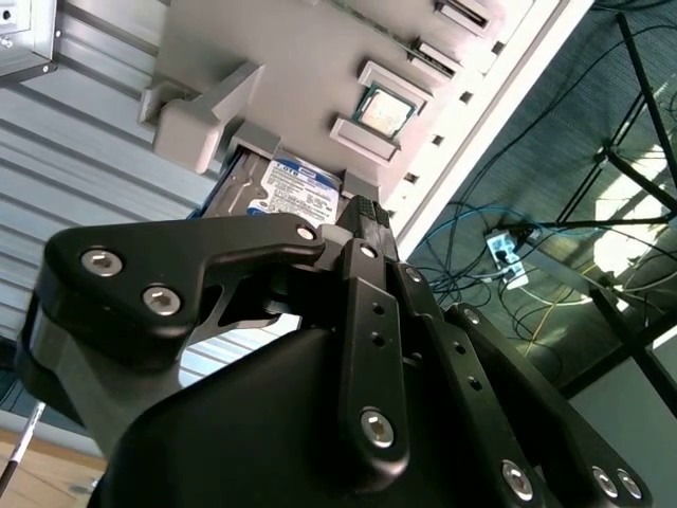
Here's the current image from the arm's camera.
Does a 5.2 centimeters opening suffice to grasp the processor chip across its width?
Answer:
Yes.
